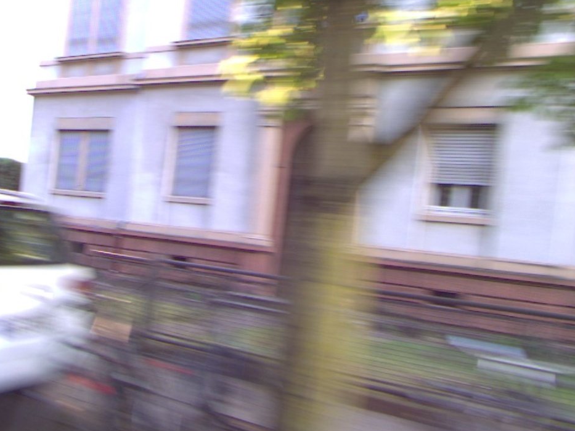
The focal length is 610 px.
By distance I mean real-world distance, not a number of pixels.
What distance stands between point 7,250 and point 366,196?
10.2ft

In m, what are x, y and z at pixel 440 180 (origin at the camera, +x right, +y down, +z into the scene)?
(2.74, -0.59, 11.27)

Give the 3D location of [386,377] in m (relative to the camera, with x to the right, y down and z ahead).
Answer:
(1.05, 1.67, 6.48)

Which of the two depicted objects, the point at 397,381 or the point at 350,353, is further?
the point at 397,381

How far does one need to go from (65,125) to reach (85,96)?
991 mm

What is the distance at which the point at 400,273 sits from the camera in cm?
1127

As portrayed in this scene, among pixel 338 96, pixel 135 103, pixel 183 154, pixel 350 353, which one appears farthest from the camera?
pixel 135 103

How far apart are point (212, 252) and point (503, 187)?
5966mm

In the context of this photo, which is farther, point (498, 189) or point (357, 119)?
point (498, 189)

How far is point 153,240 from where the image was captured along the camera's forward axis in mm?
13966

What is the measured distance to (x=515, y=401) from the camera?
620cm

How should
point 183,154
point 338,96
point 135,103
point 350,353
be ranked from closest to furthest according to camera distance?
point 338,96, point 350,353, point 183,154, point 135,103

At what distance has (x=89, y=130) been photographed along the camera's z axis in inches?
623

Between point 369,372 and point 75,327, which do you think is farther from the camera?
point 369,372

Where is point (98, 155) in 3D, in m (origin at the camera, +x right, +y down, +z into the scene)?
(-4.96, -1.50, 15.72)

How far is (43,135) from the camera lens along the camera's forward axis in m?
16.6

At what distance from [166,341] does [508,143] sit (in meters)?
6.79

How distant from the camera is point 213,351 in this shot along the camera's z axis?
6.81 metres

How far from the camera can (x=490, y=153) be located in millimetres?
11093

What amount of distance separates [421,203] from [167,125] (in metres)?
6.23

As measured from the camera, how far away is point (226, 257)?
42.6 feet

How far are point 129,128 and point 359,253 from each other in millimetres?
12537

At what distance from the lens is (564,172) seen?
10.3 m
